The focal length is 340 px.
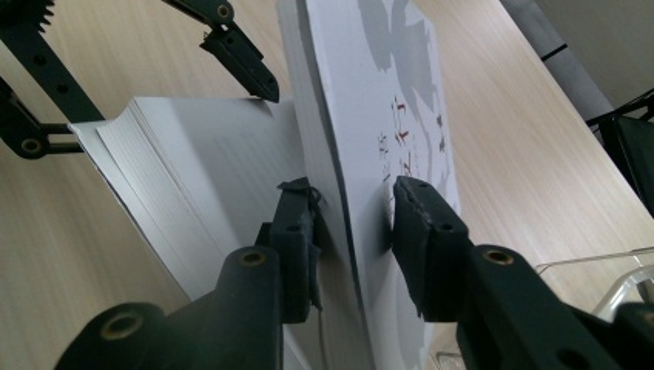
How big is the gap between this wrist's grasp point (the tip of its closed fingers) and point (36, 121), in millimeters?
117

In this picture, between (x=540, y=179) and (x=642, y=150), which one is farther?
(x=642, y=150)

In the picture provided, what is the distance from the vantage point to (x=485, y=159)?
343mm

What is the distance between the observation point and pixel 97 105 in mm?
235

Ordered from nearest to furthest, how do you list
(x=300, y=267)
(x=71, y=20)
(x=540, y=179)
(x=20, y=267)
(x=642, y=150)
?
(x=300, y=267), (x=20, y=267), (x=71, y=20), (x=540, y=179), (x=642, y=150)

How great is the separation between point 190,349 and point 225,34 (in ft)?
0.44

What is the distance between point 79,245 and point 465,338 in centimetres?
22.5

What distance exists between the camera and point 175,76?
0.864 ft

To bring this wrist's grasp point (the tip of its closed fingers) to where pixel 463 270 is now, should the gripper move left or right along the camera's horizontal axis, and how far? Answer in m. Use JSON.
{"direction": "right", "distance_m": 0.022}

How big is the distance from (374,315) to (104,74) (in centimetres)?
26.0

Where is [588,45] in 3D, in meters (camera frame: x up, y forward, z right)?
(0.496, 1.172, 0.928)

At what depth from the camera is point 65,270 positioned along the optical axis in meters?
0.20

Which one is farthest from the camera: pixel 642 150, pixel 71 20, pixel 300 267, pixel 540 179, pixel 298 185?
pixel 642 150

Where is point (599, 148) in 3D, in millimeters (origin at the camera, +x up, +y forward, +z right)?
(46, 415, 342)

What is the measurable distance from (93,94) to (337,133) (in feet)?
0.76

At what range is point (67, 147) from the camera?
0.413ft

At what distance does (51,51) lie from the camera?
0.364 feet

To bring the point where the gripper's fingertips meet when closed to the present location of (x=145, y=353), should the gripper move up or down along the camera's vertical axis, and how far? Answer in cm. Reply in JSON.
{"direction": "down", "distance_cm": 1.6}

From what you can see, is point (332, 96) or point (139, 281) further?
point (139, 281)

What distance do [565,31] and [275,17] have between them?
1362mm

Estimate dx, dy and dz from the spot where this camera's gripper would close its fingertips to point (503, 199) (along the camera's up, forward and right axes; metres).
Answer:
(-0.006, 0.220, 0.168)

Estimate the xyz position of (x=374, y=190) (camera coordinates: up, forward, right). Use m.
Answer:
(-0.001, 0.100, 0.014)

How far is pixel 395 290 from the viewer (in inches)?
4.49

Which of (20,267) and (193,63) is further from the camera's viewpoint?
(193,63)

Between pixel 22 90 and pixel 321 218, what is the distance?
25.0cm

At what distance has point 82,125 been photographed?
11.9 cm

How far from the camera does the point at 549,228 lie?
339 mm
